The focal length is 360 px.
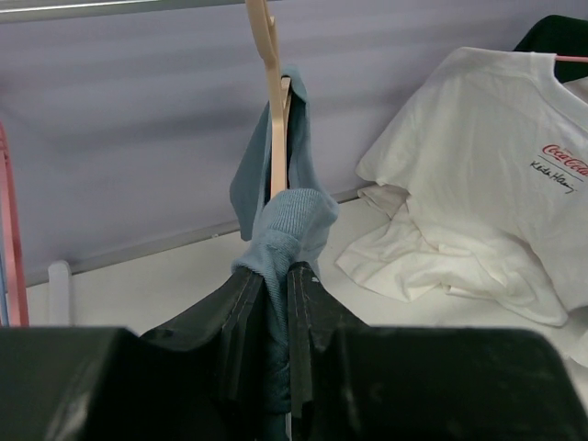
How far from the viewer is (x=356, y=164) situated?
0.73 m

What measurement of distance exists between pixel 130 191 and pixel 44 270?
228mm

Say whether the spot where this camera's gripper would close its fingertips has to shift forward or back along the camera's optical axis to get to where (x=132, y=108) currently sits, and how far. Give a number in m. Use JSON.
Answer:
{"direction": "forward", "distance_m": 0.306}

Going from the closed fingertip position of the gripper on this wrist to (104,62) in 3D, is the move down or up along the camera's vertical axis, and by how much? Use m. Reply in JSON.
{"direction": "up", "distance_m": 0.200}

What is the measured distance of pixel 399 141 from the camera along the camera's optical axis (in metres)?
0.60

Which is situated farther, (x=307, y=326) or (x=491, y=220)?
(x=491, y=220)

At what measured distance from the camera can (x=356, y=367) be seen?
3.2 cm

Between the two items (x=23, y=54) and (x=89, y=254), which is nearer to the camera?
(x=23, y=54)

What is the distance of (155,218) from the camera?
640 mm

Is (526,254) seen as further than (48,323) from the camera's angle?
Yes

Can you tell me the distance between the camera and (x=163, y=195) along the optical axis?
0.60 m

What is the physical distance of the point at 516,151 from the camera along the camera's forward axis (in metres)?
0.50

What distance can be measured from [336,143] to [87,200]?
1.402ft

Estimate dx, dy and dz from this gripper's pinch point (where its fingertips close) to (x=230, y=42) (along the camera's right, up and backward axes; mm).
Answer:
(-68, 240, -285)

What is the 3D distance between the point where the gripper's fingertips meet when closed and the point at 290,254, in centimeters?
2.5

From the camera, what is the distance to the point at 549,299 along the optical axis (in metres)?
0.62

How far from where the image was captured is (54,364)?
32 mm

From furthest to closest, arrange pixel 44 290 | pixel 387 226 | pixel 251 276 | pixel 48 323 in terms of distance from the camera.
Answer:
pixel 387 226, pixel 44 290, pixel 48 323, pixel 251 276

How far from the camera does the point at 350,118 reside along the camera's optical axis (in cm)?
62.2

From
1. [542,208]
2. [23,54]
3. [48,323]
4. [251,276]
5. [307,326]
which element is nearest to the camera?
[307,326]

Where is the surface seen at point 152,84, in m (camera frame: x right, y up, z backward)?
(-0.171, 0.174, -0.440)

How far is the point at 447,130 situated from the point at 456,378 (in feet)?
1.95

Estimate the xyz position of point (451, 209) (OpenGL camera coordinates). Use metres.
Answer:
(0.313, 0.031, -0.696)

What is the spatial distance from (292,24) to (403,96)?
264 mm

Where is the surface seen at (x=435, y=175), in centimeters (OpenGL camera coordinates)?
(25.8, 8.9, -64.0)

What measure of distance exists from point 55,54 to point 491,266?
0.71 meters

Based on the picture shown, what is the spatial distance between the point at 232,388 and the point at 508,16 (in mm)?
707
